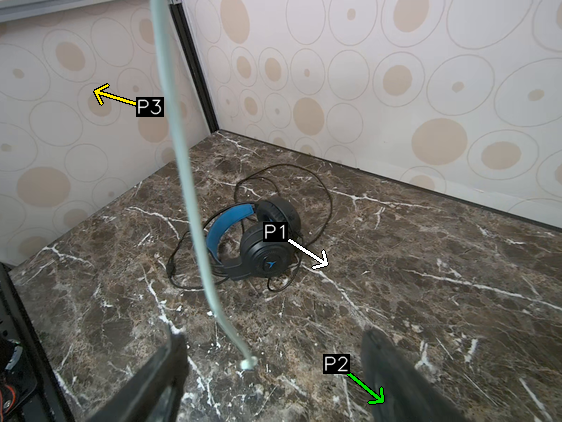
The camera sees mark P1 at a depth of 46.8 cm.
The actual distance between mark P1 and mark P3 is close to 73.6 cm.
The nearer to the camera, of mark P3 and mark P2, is mark P2.
